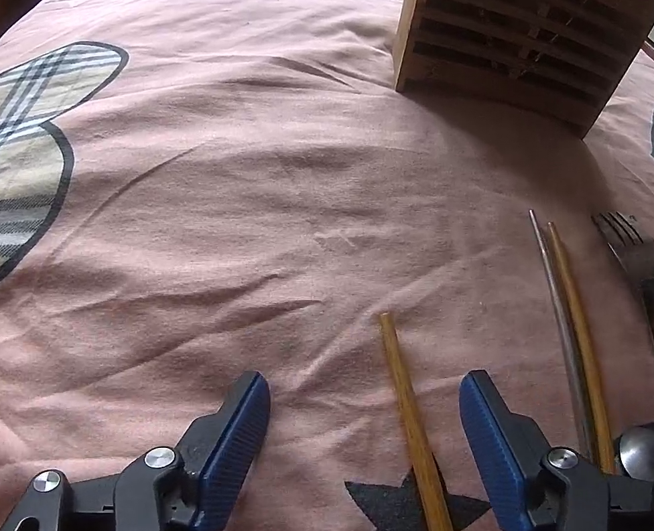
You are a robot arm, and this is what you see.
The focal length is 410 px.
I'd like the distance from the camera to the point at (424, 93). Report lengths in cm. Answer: 23.3
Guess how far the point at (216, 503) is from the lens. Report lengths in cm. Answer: 7.0
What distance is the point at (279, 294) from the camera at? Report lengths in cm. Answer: 14.0
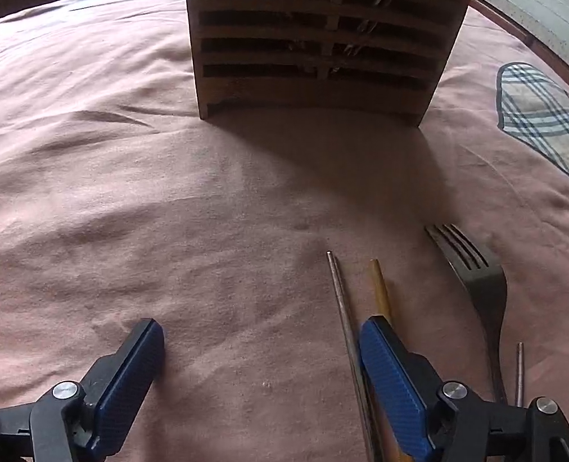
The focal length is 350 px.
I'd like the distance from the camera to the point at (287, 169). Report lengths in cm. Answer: 16.8
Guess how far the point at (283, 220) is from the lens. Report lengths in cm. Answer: 15.0
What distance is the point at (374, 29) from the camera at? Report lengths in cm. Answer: 15.3
